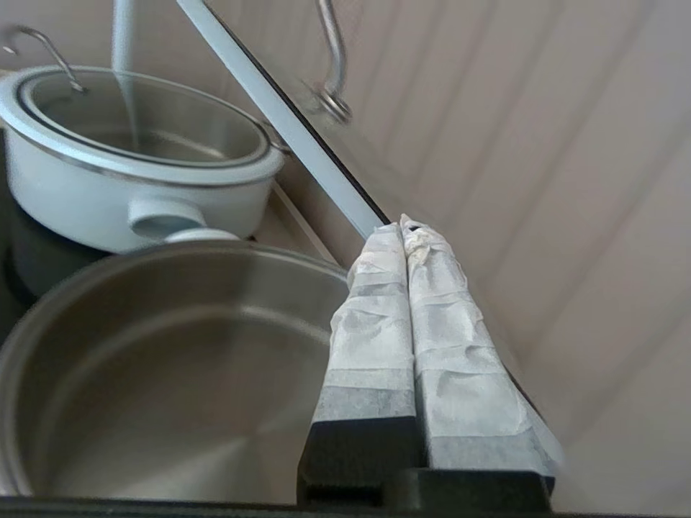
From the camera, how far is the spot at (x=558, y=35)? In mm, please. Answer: 386
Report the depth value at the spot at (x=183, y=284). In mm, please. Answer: 421
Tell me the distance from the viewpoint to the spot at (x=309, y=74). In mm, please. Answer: 721
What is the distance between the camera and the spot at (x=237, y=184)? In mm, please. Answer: 548
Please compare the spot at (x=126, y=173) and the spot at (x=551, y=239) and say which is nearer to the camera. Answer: spot at (x=551, y=239)
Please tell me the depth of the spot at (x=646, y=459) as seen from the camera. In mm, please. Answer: 335
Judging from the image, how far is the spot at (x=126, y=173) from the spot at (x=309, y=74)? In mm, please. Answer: 353
